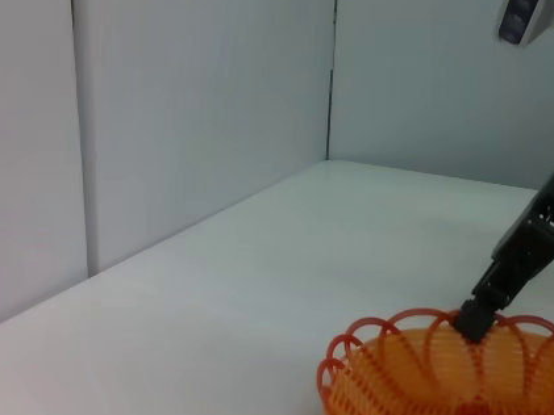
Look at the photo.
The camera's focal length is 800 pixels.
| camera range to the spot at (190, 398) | 0.456 m |
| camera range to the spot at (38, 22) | 0.501 m |
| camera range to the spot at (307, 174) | 0.895 m |
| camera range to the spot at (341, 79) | 0.931 m |
